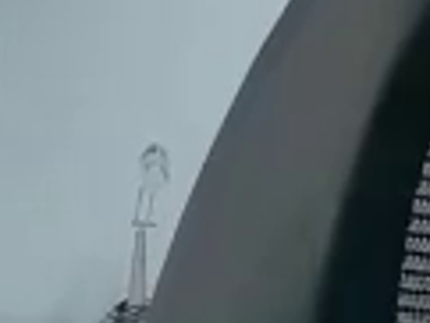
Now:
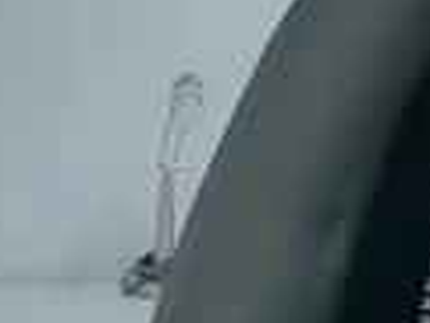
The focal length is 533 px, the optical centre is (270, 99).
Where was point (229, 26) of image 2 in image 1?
[204, 100]
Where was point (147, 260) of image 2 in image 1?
[121, 307]
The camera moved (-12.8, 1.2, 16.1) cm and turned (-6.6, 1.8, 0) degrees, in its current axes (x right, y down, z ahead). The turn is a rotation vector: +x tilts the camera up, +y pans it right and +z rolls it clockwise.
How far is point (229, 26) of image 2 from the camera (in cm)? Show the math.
Same point in image 1: (204, 100)
Lens distortion: small
With the camera's turn undone = (204, 100) rotated by (6.6, -1.8, 0) degrees = (186, 38)
Disparity in x = 186 - 229 = -43 px
Pixels from centre = 186 - 270 = -84 px
Depth = (focal length * move right - pixels from centre * move ahead) / disparity = (533 * (-12.8) - (-84) * 16.1) / (-43) = (-6822.4 - (-1352.4)) / (-43) = -5470 / (-43) = 127.2 cm
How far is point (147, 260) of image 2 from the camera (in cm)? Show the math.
Same point in image 1: (121, 307)
Lens distortion: too large to triangulate
Depth ≈ 101.4 cm
